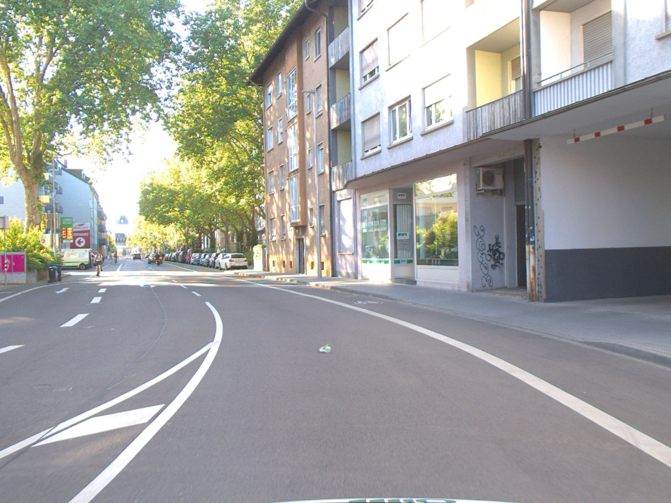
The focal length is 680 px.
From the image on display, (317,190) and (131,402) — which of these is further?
(317,190)

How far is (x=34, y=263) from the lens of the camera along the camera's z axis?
42.1 m

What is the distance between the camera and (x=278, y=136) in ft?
141

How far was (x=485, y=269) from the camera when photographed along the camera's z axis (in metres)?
19.5

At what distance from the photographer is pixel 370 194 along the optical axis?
27389 mm

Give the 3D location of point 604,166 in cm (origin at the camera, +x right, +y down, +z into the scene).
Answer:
(667, -201, 1649)

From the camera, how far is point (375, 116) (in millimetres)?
26966

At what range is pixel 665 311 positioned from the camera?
12.1 m

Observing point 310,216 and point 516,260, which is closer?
point 516,260

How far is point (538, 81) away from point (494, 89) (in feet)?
11.2

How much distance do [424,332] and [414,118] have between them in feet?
42.8

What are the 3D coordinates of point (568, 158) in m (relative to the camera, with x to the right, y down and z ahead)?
(5.65, -2.15, 16.18)

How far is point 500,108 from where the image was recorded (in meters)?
17.6

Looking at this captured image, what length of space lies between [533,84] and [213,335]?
9753mm

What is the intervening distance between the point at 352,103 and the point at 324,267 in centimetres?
841

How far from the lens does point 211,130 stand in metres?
52.4

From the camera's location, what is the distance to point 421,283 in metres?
22.4

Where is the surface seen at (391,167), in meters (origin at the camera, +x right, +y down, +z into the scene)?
(1.91, -2.72, 22.88)

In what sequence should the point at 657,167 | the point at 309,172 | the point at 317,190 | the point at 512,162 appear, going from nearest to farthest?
the point at 657,167 < the point at 512,162 < the point at 317,190 < the point at 309,172

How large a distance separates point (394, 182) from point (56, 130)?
28482 mm

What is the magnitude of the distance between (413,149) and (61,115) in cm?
2979

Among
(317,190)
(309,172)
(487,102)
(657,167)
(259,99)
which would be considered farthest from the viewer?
(259,99)

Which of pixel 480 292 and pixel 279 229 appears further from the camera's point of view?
pixel 279 229
